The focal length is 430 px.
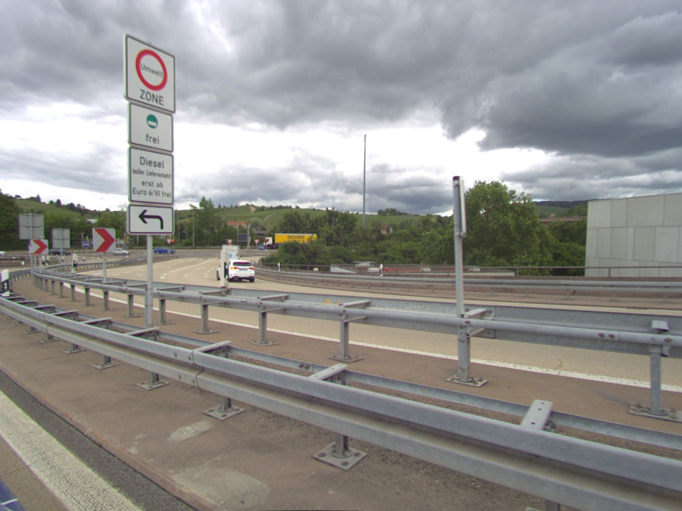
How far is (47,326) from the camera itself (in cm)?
833

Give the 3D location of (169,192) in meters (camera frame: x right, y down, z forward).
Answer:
(-2.54, -0.91, 6.10)

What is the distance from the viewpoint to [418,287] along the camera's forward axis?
20606 mm

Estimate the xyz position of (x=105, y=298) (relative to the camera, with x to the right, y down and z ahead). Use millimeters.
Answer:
(-6763, 1192, 11720)

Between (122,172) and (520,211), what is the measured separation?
60722 mm

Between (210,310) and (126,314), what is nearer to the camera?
(126,314)

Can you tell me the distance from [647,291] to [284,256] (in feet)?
187

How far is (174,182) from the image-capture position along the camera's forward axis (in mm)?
6191

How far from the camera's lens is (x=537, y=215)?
61.2m

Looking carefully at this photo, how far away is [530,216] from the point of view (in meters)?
61.3

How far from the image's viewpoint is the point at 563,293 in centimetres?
1638

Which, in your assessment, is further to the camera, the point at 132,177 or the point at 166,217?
the point at 166,217

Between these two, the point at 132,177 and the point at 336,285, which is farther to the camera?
the point at 336,285

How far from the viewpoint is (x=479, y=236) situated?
62.6 m

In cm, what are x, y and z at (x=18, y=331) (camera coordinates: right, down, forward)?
(-634, 146, 793)

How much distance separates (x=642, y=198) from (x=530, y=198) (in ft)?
44.9

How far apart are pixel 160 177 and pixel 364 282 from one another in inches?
643

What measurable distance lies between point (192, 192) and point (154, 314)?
316 cm

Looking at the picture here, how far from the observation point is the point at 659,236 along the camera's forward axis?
56.7 metres

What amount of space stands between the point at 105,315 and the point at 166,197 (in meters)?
3.24

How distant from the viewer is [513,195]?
6234cm

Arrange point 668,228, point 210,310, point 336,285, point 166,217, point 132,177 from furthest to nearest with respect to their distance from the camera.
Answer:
point 668,228
point 336,285
point 210,310
point 166,217
point 132,177

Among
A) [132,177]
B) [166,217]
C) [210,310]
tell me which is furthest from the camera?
[210,310]
